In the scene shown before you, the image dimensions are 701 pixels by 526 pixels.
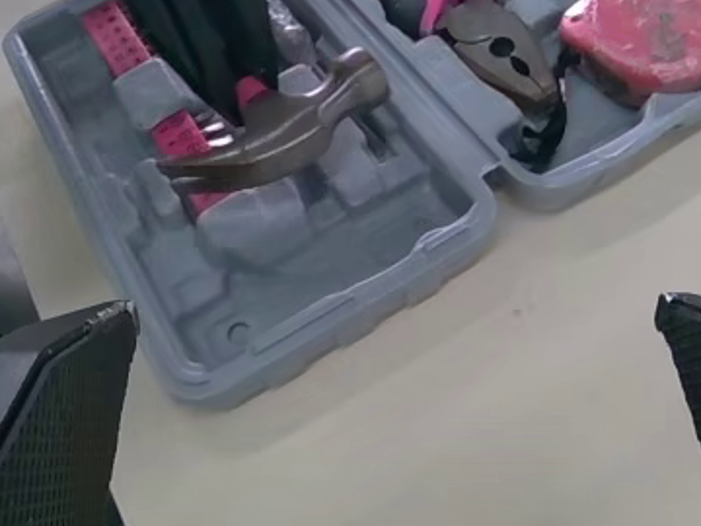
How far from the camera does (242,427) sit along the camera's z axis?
0.236 meters

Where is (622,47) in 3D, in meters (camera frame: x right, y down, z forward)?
(0.093, -0.074, 0.265)

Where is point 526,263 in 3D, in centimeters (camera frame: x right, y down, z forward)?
(5.7, 0.0, 25.2)

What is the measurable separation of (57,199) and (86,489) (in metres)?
0.232

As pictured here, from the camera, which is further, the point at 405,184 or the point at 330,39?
the point at 330,39

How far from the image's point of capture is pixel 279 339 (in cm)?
22.6

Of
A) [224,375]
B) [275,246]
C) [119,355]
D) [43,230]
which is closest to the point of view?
[119,355]

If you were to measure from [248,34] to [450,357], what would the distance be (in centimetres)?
11.9

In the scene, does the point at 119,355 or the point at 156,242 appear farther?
the point at 156,242

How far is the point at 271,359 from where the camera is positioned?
8.85 inches

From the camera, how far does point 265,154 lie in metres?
0.228

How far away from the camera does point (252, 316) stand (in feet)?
0.810

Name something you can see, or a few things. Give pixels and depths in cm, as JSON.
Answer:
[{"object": "open tool case", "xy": [304, 297], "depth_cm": 24.8}]

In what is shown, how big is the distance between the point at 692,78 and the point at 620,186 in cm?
4.1

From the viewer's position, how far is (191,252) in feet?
0.848

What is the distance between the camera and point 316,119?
0.233 metres

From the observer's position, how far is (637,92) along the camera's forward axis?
263 millimetres

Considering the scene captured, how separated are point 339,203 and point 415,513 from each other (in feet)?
0.337
